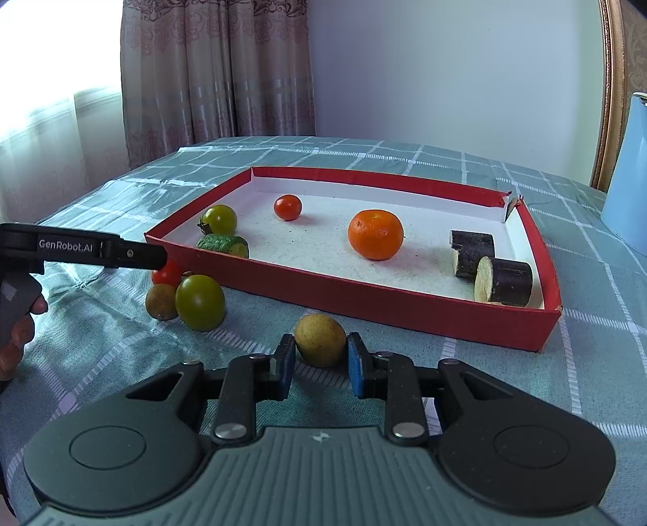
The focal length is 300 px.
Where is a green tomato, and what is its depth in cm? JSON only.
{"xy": [219, 219], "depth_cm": 26.3}
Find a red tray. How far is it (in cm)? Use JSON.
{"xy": [425, 324], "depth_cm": 16.9}
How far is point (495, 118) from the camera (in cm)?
84.2
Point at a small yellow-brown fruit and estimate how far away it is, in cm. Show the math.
Pixel: (320, 339)
Edge pixels: (313, 313), (329, 367)
Apparent size = sqrt((329 - 313)^2 + (367 - 313)^2) = 56 px
Real size ≈ 2.7 cm
Depth = focal length * real size / apparent size = 300 * 2.7 / 56 = 14.5 cm
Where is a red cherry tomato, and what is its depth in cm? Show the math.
Pixel: (287, 207)
Edge pixels: (278, 197), (298, 217)
Apparent size = sqrt((298 - 278)^2 + (217 - 197)^2) = 28 px
Real size ≈ 2.8 cm
Depth = focal length * real size / apparent size = 300 * 2.8 / 28 = 30.0 cm
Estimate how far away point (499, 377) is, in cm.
14.2
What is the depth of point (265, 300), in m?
0.208
